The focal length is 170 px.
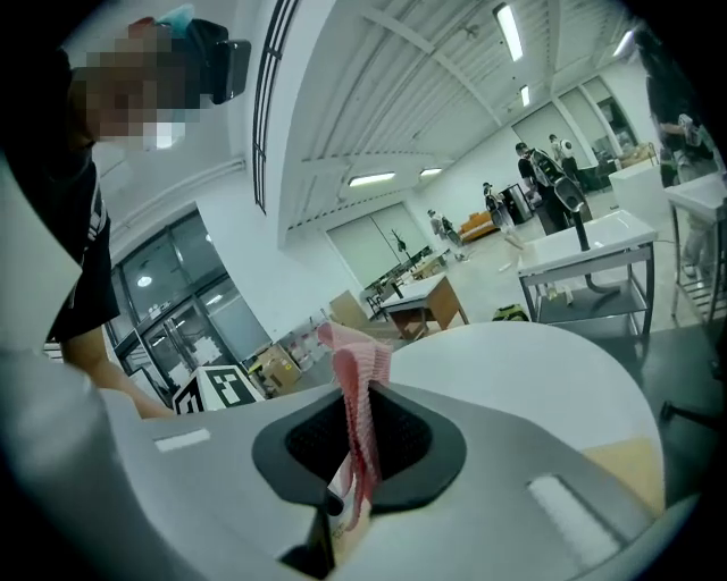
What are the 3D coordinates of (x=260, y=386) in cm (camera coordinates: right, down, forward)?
(-183.4, 163.0, 262.2)

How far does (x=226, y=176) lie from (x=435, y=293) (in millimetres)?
5269

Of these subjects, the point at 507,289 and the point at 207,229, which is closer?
the point at 507,289

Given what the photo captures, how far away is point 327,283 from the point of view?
407.4 centimetres

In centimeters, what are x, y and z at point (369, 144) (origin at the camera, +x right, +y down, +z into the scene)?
(11.8, -255.4, 234.9)

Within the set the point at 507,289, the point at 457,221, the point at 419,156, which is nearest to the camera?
the point at 507,289

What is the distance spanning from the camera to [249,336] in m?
3.26

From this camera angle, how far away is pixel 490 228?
4642 mm

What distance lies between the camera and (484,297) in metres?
2.11

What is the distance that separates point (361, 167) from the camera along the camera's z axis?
2.87m

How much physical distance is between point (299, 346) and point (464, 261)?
14.266ft

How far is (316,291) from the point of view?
153.65 inches

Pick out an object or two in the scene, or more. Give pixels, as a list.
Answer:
- cloth (358, 398)

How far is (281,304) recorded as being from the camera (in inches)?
137.32

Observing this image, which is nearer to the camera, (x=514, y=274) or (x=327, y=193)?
(x=514, y=274)

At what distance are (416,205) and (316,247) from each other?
442.5 centimetres

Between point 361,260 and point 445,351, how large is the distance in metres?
4.56

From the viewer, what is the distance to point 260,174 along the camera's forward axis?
8.255ft
